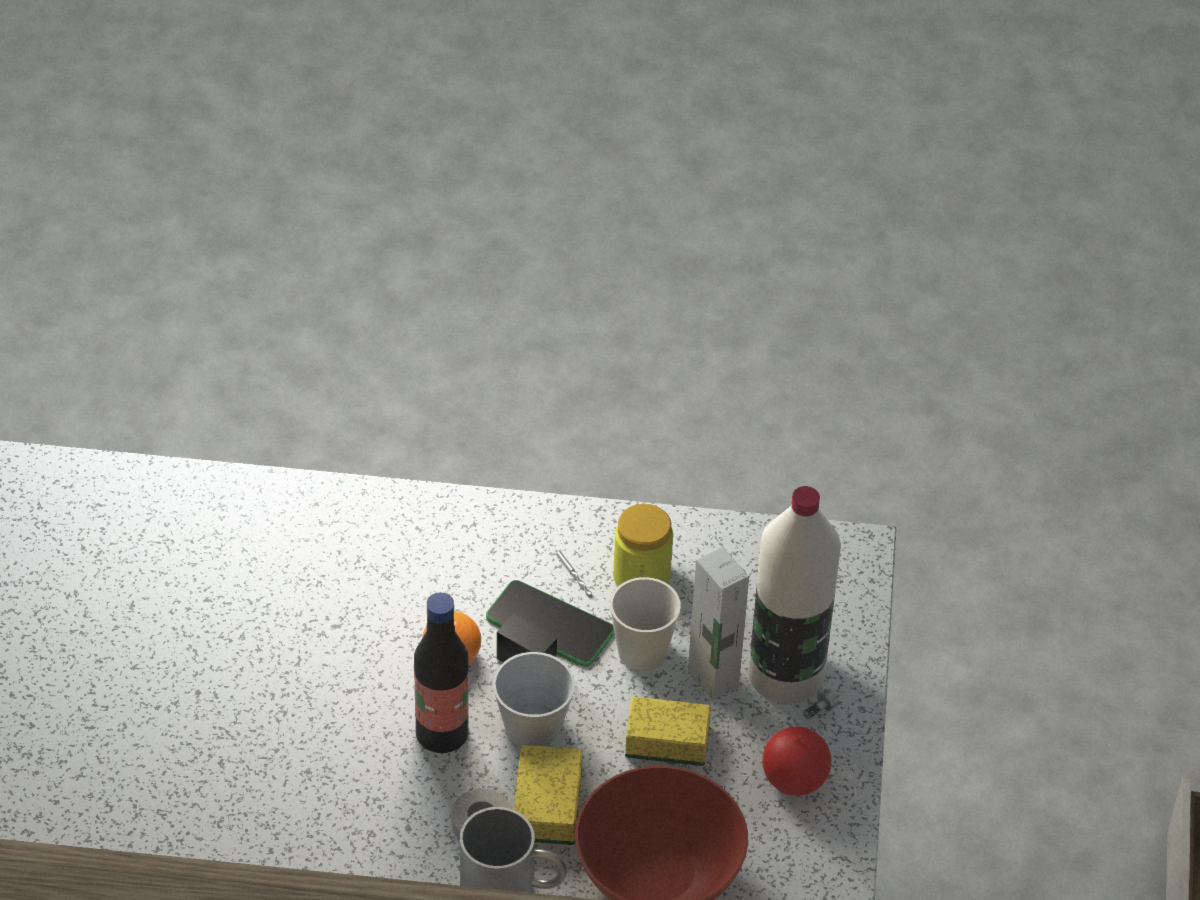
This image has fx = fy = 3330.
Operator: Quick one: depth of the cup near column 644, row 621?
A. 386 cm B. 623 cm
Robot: A
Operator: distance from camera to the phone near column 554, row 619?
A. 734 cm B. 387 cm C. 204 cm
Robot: B
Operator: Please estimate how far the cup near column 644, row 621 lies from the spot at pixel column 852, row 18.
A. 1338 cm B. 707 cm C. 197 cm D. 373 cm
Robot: C
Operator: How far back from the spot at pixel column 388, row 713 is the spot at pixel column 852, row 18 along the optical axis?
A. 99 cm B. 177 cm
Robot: B
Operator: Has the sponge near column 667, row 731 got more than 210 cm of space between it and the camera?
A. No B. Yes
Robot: B
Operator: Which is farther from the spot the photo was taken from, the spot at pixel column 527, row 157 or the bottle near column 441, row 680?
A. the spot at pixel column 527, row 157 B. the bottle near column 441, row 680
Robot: A
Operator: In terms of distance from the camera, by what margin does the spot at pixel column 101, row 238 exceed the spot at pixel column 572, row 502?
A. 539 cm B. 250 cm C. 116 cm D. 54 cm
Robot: C
